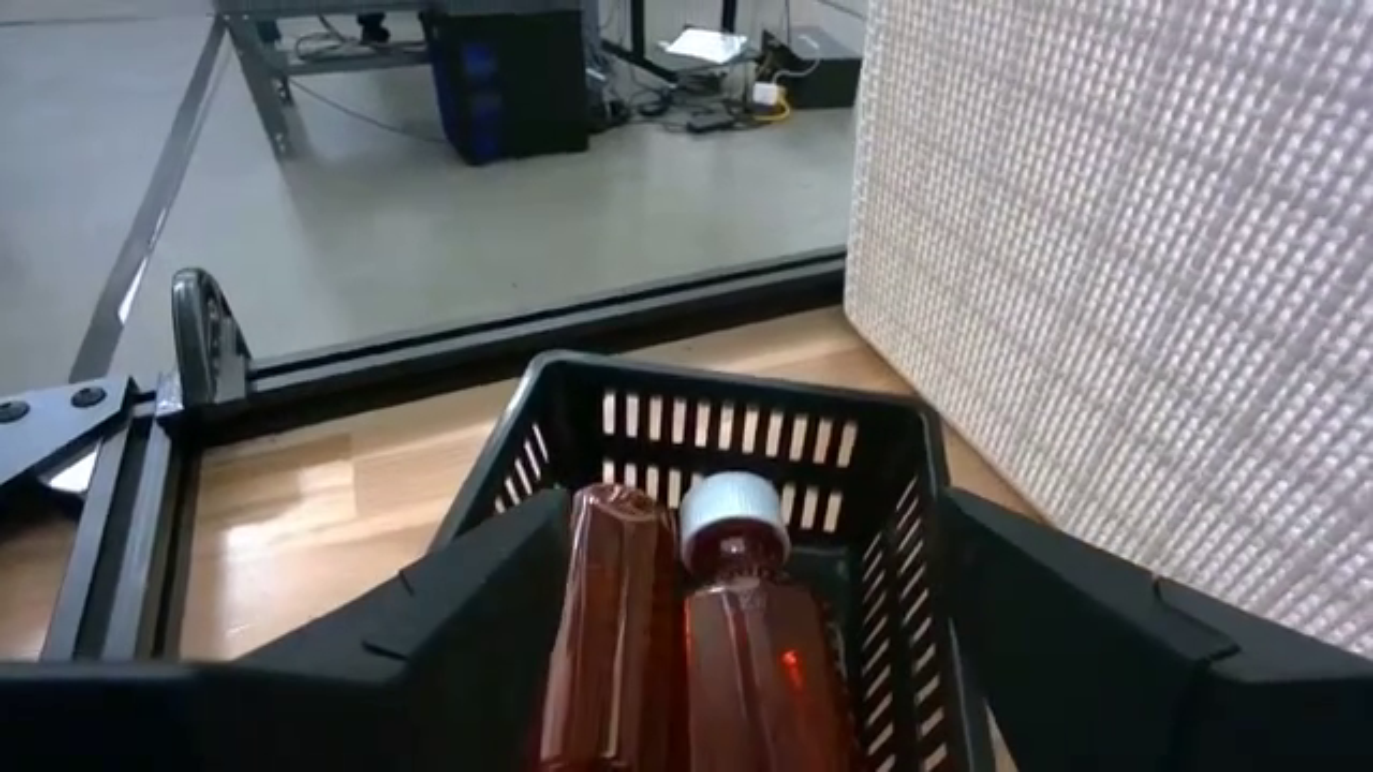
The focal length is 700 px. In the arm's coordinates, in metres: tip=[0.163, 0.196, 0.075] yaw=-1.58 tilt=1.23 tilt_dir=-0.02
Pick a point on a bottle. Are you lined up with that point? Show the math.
Bottle: pixel (608, 728)
Where the gripper would land if lowered straight down: (739, 651)
Error right in the picture ~ -0.025 m
Error up in the picture ~ -0.013 m
Picture right, in the arm's axes = (cos(yaw), sin(yaw)) = (cos(-1.58), sin(-1.58)) = (-0.009, -1.000)
Picture up, in the arm's axes = (-sin(yaw), cos(yaw)) = (1.000, -0.009)
Move = error right * picture right + error up * picture up = -0.025 * (-0.009, -1.000) + (-0.013) * (1.000, -0.009) = (-0.013, 0.025) m
New position = tip + move = (0.163, 0.196) + (-0.013, 0.025) = (0.150, 0.221) m
Distance to move = sqrt((-0.013)**2 + 0.025**2) = 0.028 m
Lined up (within 0.02 m)? 0.028 >= 0.02, so no
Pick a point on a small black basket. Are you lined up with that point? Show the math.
Small black basket: pixel (612, 419)
Where the gripper would land if lowered straight down: (739, 651)
Error right in the picture ~ -0.033 m
Error up in the picture ~ 0.086 m
Picture right, in the arm's axes = (cos(yaw), sin(yaw)) = (cos(-1.58), sin(-1.58)) = (-0.009, -1.000)
Picture up, in the arm's axes = (-sin(yaw), cos(yaw)) = (1.000, -0.009)
Move = error right * picture right + error up * picture up = -0.033 * (-0.009, -1.000) + 0.086 * (1.000, -0.009) = (0.086, 0.032) m
New position = tip + move = (0.163, 0.196) + (0.086, 0.032) = (0.249, 0.228) m
Distance to move = sqrt(0.086**2 + 0.032**2) = 0.092 m
Lined up (within 0.02 m)? 0.092 >= 0.02, so no
